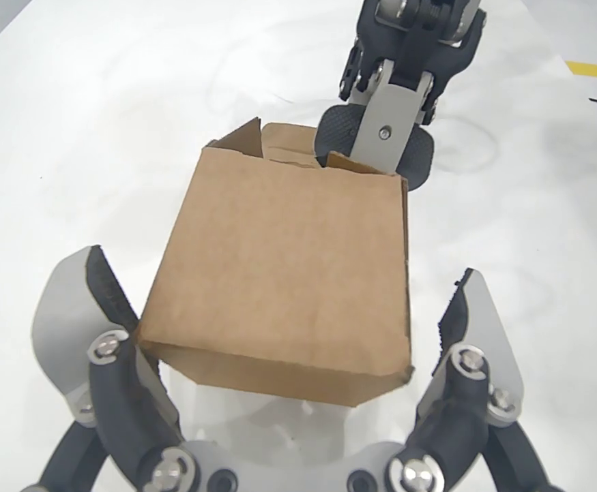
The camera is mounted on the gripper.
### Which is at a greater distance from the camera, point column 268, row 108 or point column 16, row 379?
point column 268, row 108

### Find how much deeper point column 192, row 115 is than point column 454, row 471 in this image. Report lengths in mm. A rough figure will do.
197mm

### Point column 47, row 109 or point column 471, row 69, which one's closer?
point column 47, row 109

